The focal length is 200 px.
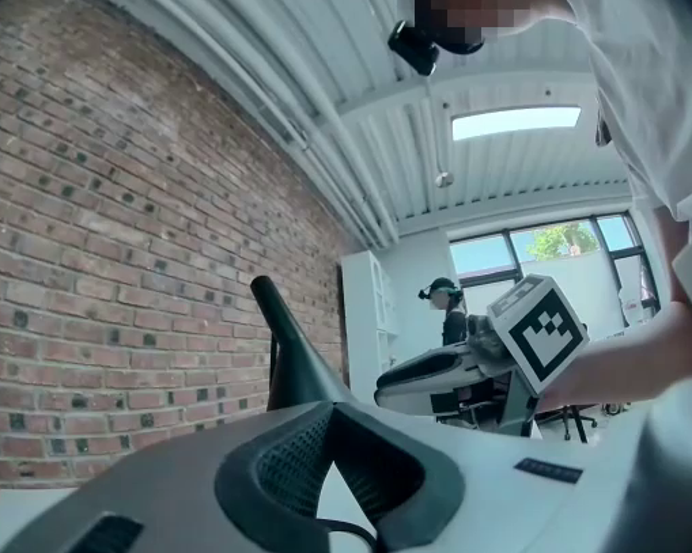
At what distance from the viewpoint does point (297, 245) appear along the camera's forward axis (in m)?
1.302

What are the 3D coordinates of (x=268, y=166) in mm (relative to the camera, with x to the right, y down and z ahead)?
(-471, -703, 1174)

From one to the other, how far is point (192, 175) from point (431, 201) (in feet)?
9.049

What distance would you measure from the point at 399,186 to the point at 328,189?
0.981m

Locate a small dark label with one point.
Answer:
(549, 470)

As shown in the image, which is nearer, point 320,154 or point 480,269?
point 320,154

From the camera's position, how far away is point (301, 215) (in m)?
1.435

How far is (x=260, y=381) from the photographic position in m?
0.766

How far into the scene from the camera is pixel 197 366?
1.766 feet

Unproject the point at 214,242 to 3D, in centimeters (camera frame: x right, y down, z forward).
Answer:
(-51.6, -14.6, 72.0)

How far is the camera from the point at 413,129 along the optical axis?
67.01 inches

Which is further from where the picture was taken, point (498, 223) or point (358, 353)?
point (498, 223)

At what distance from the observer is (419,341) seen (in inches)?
95.39

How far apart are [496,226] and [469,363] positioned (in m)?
3.342

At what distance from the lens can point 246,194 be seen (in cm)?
94.8

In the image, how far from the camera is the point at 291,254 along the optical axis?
122.2cm

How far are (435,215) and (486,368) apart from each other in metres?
3.101

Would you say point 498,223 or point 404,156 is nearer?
point 404,156
